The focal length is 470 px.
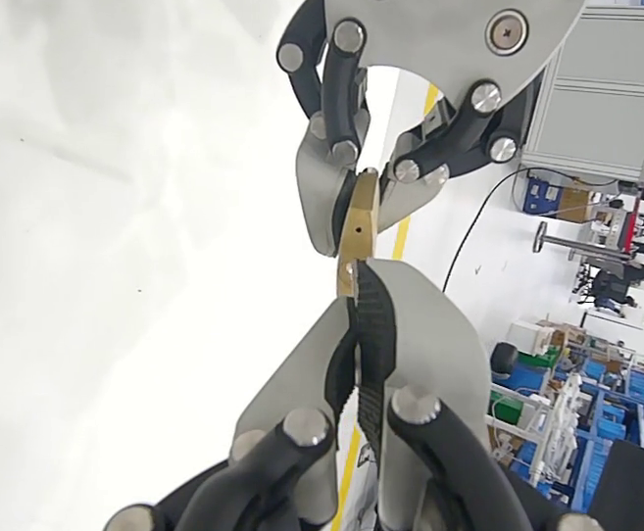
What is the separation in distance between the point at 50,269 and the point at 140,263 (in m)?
0.051

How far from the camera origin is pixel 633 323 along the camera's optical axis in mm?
6065

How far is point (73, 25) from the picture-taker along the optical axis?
0.217 m

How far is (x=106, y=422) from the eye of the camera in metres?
0.283

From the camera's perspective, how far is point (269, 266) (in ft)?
1.205

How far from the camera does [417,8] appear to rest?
13.4 centimetres

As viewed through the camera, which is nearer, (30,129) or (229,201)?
(30,129)

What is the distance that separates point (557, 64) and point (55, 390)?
332.8 centimetres

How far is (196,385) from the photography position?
0.336 metres

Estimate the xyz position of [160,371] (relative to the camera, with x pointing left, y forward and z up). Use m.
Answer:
(0.104, 0.306, -0.069)

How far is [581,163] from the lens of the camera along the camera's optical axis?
274.7 cm

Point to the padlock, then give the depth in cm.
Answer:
(359, 215), 15.4 cm

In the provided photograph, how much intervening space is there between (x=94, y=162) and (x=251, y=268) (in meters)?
0.139

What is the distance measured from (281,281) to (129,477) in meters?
0.180

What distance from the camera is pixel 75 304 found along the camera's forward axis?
249mm

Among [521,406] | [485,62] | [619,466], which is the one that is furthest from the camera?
[521,406]

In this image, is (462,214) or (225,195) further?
(462,214)

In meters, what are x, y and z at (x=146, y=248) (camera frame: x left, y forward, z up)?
(0.100, 0.277, 0.011)
